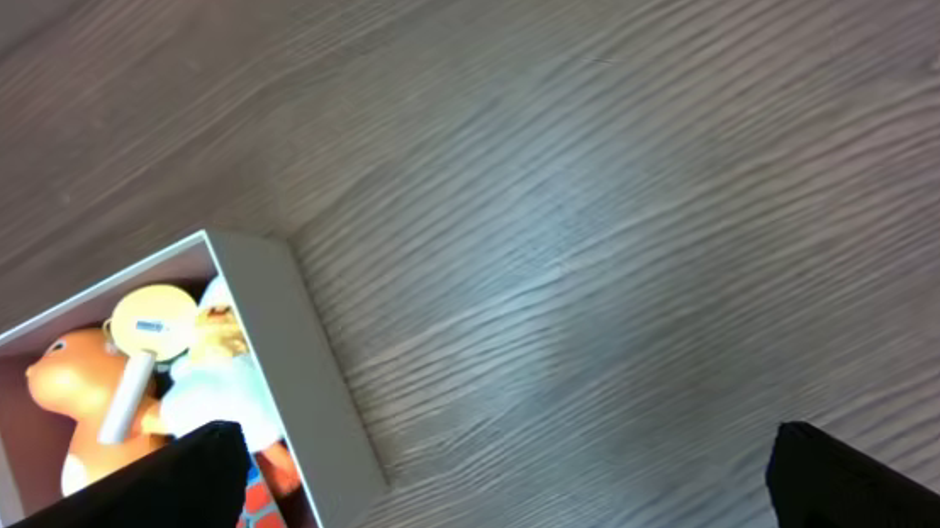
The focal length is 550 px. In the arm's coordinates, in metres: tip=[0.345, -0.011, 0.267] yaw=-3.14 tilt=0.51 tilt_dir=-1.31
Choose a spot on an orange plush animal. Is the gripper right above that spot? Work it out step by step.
Orange plush animal: pixel (75, 374)
Where the gripper would land: (558, 329)
Offset right in the picture ≈ -0.313 m
Offset up in the picture ≈ -0.031 m
Picture right, in the arm's axes = (cos(yaw), sin(yaw)) = (cos(-3.14), sin(-3.14)) = (-1.000, -0.002)
Picture up, in the arm's axes = (-sin(yaw), cos(yaw)) = (0.002, -1.000)
Move = offset right · picture right + offset up · picture up = -0.313 · (-1.000, -0.002) + (-0.031) · (0.002, -1.000) = (0.313, 0.032) m
Target = tip + move = (0.345, -0.011) + (0.313, 0.032) = (0.658, 0.021) m
Distance to move = √(0.313² + 0.032²) = 0.315 m
Lined up (within 0.02 m)? 0.315 ≥ 0.02, so no
